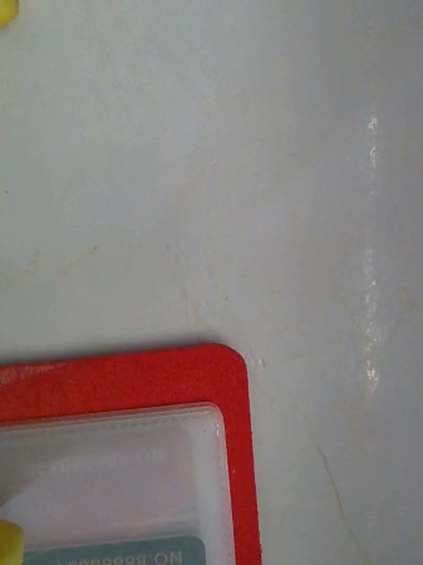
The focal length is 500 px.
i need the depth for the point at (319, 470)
112 mm.
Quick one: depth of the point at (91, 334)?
100 mm.
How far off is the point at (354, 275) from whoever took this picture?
107 mm.
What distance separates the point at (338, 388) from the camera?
110 mm.
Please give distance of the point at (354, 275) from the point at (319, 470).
43 mm.
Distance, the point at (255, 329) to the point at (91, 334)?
34 mm.
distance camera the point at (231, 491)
107 mm.
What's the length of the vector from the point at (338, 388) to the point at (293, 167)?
48 mm.
